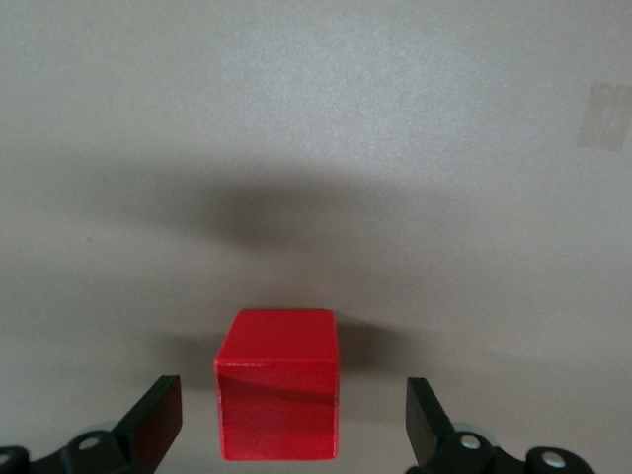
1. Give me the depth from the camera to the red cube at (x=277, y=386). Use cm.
Roughly 15 centimeters.
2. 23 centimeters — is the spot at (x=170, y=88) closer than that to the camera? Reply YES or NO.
YES
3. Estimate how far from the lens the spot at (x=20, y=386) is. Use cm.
20 centimeters, roughly.
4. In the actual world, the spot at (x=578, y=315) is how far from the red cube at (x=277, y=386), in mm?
That's roughly 155 millimeters.
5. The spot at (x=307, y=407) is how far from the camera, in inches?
It's roughly 6 inches from the lens.
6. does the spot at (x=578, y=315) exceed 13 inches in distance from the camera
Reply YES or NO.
NO
